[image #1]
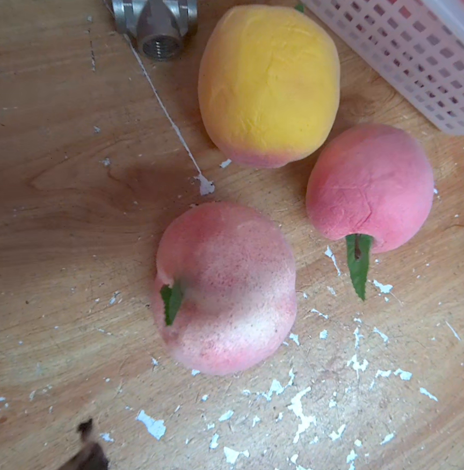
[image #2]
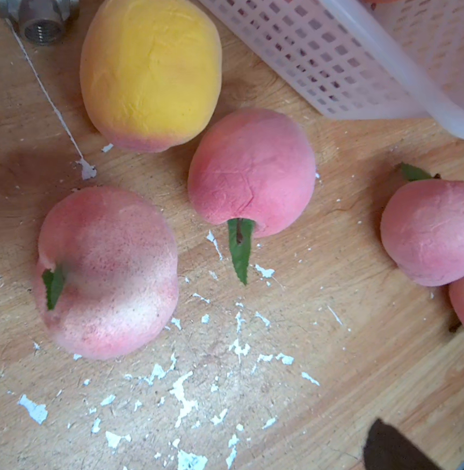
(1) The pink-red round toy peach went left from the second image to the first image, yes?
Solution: no
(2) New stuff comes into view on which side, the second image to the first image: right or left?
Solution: left
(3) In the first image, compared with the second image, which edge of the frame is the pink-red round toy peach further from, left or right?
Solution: left
